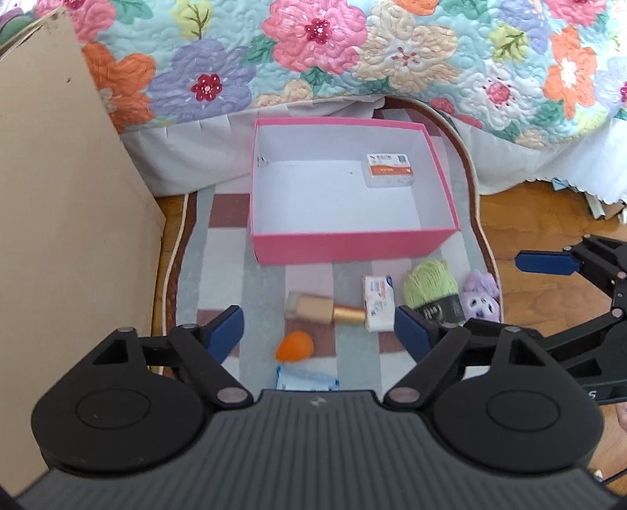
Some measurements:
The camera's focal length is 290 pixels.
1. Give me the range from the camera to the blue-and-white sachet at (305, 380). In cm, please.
35.2cm
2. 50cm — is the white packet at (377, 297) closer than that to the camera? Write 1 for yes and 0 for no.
1
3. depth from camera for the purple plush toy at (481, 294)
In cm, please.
40.6cm
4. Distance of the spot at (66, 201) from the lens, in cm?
19.8cm
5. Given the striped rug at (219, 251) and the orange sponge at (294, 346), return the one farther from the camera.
the striped rug
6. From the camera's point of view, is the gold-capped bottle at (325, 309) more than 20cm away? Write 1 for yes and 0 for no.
1
